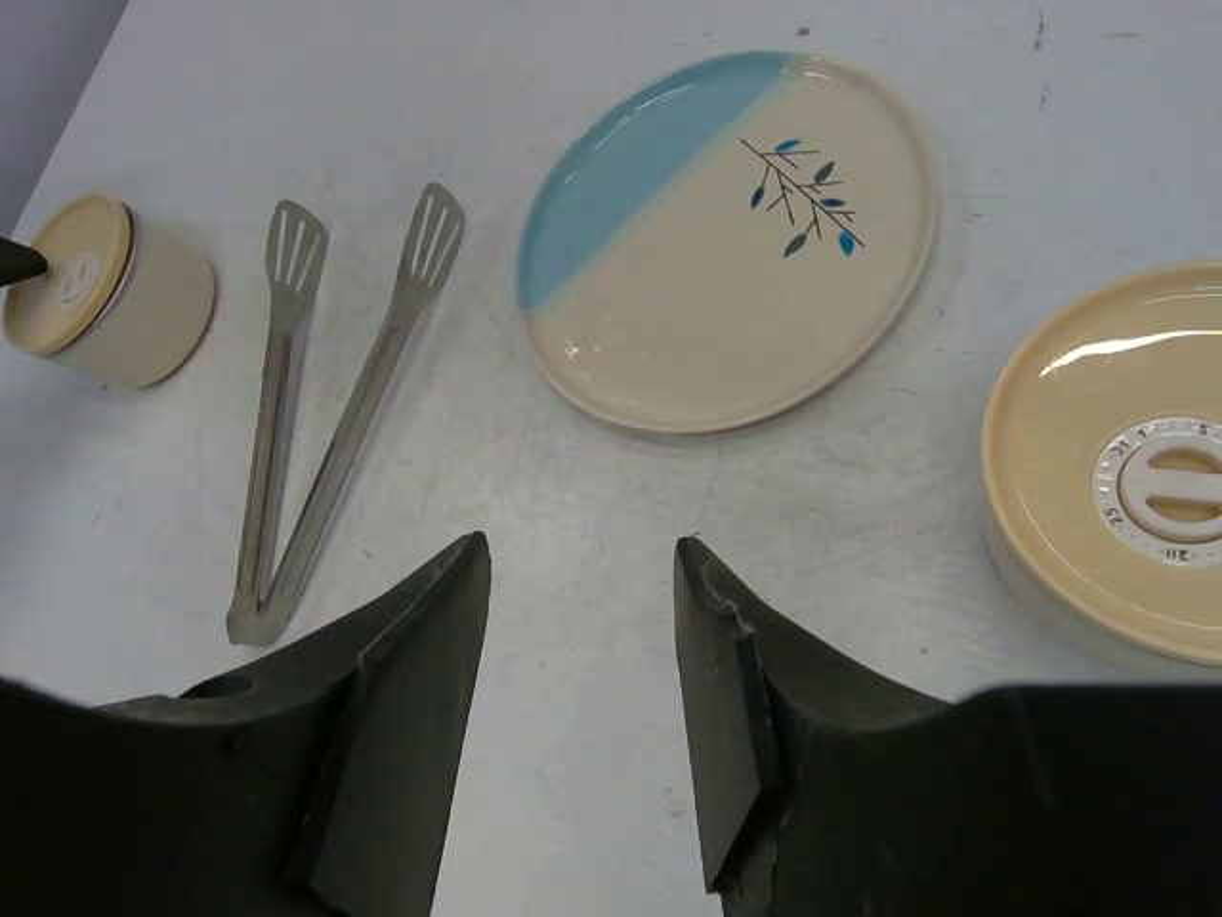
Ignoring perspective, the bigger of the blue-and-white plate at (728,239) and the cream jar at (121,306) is the blue-and-white plate.
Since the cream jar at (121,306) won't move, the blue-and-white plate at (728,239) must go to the left in the image to meet it.
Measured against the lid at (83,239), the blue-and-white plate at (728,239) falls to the right in the image.
